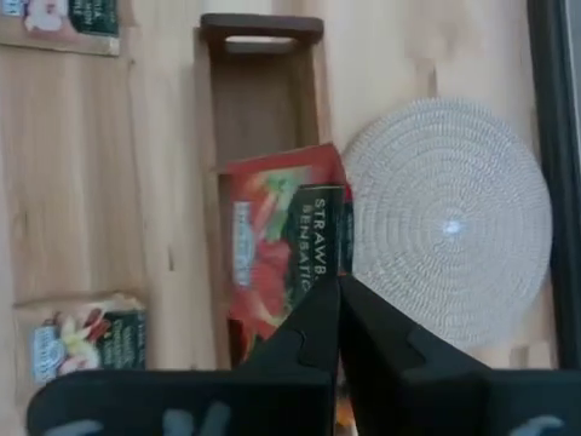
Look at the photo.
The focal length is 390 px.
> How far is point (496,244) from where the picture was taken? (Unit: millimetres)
311
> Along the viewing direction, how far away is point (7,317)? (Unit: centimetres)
24.2
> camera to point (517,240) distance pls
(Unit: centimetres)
31.6
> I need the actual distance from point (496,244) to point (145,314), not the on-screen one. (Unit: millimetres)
269
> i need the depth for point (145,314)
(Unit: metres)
0.258
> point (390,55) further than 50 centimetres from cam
No
